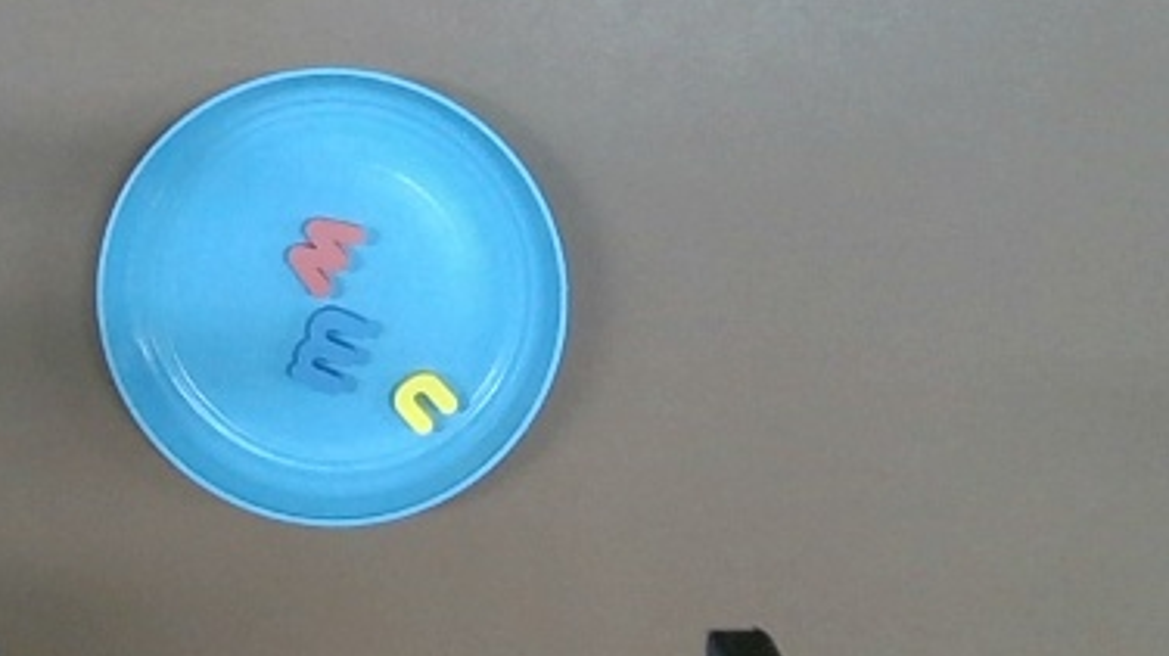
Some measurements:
Question: I'd like to know the width of the blue plate at column 166, row 365. I need it in metres.
Answer: About 0.201 m

